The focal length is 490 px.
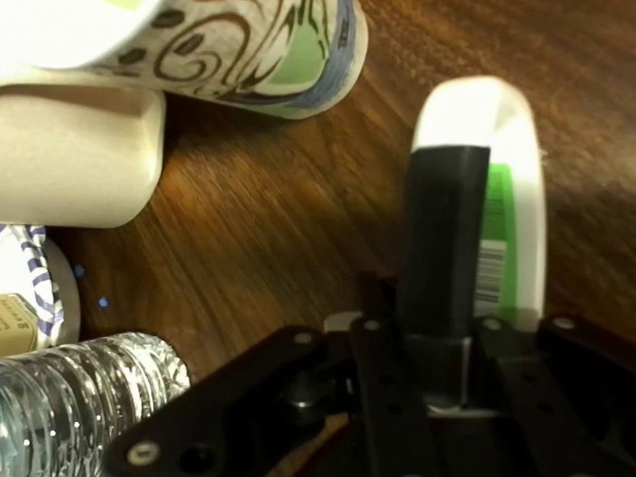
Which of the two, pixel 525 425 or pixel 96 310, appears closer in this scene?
pixel 525 425

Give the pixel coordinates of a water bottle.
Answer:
(36, 411)

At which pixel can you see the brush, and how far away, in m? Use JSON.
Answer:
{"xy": [503, 218], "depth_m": 0.144}

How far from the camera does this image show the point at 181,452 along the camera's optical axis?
8.0 centimetres

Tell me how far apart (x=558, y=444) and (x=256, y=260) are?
168 mm

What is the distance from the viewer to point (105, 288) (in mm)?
278

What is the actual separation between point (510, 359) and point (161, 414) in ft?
0.236

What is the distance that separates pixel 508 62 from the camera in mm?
181

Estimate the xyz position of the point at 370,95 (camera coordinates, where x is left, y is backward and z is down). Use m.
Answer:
(-0.022, -0.206, -0.060)

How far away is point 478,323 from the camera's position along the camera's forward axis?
0.127 meters

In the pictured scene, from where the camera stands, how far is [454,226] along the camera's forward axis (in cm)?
11.9

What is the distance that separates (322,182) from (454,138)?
0.101 metres

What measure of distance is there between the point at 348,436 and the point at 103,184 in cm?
19.2

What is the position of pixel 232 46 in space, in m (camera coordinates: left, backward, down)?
(0.024, -0.136, -0.054)

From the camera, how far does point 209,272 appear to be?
0.244m

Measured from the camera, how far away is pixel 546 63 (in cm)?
17.6

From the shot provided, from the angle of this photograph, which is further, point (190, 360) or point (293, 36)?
point (190, 360)

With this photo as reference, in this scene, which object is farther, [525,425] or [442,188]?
[442,188]

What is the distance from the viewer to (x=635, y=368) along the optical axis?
10.3 centimetres
